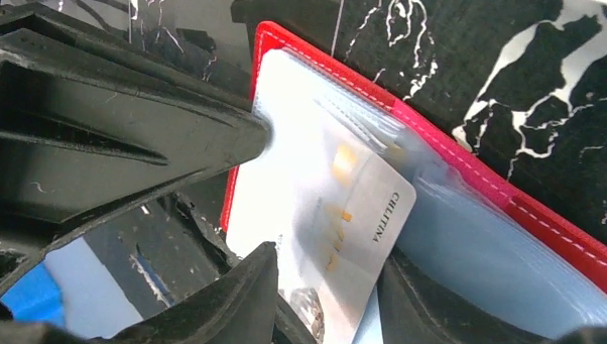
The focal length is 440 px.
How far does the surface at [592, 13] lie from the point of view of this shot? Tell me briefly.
Roughly 9 centimetres.
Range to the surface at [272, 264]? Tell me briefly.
The camera is 13 centimetres from the surface at [272, 264].
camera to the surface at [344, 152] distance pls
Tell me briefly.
Looks like 14 centimetres.
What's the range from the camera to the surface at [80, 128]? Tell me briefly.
Roughly 14 centimetres from the viewpoint.
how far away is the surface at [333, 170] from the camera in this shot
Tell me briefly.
It's 14 centimetres away.
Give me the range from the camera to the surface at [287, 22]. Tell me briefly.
Close to 15 centimetres.
